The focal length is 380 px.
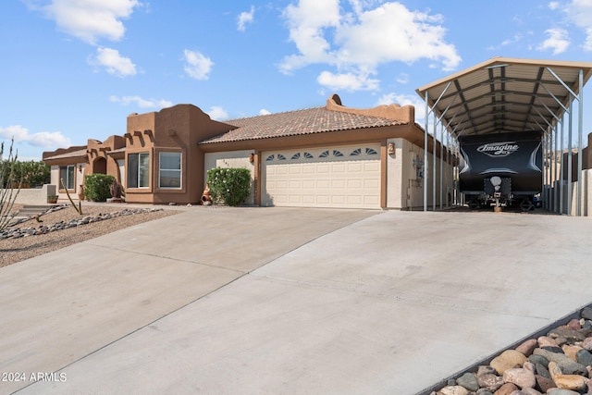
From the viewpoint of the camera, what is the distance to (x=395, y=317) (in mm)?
4129

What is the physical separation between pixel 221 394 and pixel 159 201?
15.6m

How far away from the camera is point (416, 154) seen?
14961mm

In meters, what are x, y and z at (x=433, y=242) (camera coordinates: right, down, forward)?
(2.62, 0.86, 7.19)

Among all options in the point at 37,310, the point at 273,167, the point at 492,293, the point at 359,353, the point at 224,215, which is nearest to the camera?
the point at 359,353

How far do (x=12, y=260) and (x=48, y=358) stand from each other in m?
5.66

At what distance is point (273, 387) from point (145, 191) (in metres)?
16.3

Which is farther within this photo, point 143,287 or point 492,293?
point 143,287

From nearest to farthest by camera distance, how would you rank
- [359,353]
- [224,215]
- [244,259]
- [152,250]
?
1. [359,353]
2. [244,259]
3. [152,250]
4. [224,215]

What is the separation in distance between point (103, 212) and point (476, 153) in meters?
15.1

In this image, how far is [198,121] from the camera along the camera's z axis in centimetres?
1822

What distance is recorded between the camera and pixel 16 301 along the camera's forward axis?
5875 mm

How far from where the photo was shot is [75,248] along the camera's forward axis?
902 centimetres

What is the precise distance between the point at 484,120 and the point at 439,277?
635 inches

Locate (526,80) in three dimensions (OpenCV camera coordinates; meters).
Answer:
(7.79, -3.96, 12.71)

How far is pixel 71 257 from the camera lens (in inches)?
322

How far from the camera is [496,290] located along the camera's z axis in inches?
184

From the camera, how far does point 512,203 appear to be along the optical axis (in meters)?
17.6

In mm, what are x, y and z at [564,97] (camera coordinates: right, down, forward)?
(9563, -3555, 13406)

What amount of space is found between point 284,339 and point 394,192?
10057mm

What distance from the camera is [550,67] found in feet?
35.9

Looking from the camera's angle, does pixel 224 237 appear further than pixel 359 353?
Yes

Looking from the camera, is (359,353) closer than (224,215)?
Yes
